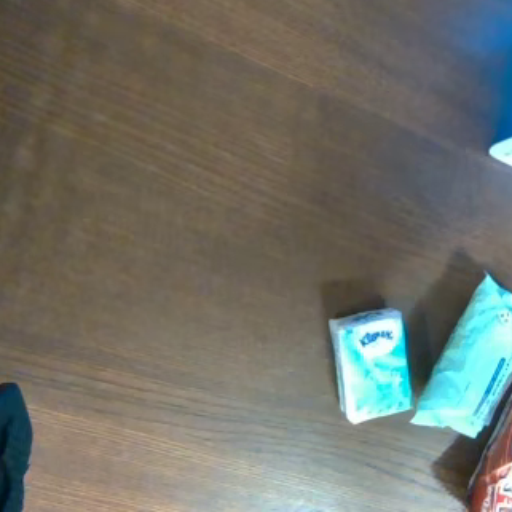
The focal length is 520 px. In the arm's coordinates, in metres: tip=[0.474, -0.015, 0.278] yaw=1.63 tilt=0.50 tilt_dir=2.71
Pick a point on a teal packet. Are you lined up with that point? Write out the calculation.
Teal packet: pixel (367, 335)
Where the gripper would land: (188, 263)
Error right in the picture ≈ 0.127 m
Error up in the picture ≈ -0.052 m
Picture right, in the arm's axes = (cos(yaw), sin(yaw)) = (cos(1.63), sin(1.63)) = (-0.059, 0.998)
Picture up, in the arm's axes = (-sin(yaw), cos(yaw)) = (-0.998, -0.059)
Move = error right × picture right + error up × picture up = 0.127 × (-0.059, 0.998) + (-0.052) × (-0.998, -0.059) = (0.044, 0.130) m
New position = tip + move = (0.474, -0.015) + (0.044, 0.130) = (0.518, 0.115) m
Distance to move = √(0.044² + 0.130²) = 0.137 m
Lined up (within 0.02 m)? 0.137 ≥ 0.02, so no
